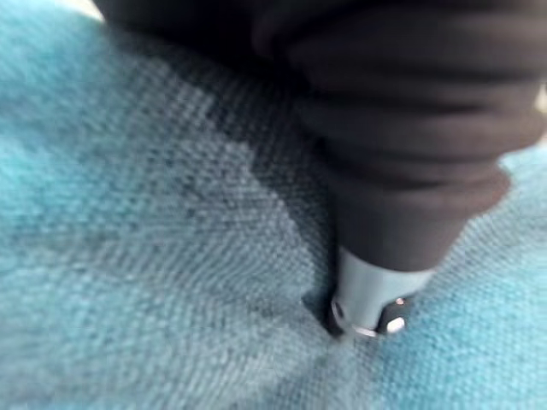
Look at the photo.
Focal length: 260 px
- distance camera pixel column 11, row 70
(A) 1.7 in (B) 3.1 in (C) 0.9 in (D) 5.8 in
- (B)
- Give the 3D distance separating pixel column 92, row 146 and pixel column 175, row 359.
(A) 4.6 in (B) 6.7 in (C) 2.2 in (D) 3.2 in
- (D)
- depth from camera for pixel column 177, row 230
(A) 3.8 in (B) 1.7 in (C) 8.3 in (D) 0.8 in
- (A)
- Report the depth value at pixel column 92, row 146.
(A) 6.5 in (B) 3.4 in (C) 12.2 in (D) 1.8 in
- (B)
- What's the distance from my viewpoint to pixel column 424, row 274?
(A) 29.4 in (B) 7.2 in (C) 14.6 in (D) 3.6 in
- (D)
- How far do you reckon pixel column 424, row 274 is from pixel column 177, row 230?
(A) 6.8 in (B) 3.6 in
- (B)
